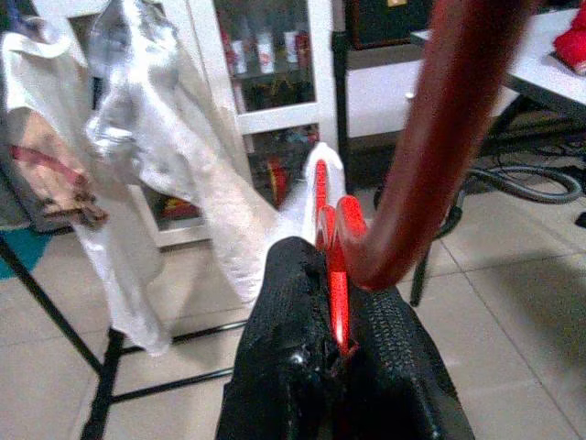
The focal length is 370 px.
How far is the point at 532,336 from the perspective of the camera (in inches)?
35.14

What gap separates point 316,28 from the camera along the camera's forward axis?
927 mm

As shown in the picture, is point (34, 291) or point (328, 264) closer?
point (328, 264)

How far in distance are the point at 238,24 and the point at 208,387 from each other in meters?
0.91

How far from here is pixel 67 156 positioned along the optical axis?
0.46 metres

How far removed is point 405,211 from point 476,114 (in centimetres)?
1.7

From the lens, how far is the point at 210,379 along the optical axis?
877 mm

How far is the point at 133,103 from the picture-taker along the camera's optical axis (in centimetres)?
49.0

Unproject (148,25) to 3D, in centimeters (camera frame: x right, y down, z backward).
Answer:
(-19.0, -25.5, -48.6)

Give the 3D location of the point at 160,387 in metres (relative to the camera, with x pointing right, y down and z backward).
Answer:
(-0.313, 0.410, -0.874)

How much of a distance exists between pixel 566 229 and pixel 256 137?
1002 millimetres

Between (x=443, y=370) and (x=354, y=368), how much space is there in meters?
0.01

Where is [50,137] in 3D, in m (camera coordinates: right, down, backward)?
(-0.294, -0.097, -0.446)

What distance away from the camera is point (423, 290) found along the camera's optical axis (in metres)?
1.03

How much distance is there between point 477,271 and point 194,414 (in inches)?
33.36

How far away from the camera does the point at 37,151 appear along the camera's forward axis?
0.44 m

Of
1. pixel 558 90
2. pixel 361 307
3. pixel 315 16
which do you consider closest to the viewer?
pixel 361 307

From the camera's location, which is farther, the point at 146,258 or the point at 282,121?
the point at 282,121

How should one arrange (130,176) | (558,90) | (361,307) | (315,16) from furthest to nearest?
1. (315,16)
2. (130,176)
3. (558,90)
4. (361,307)

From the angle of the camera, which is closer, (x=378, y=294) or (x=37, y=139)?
(x=378, y=294)

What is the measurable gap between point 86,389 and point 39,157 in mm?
707

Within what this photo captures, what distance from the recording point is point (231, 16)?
0.93 meters

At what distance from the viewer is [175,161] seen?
1.659 feet
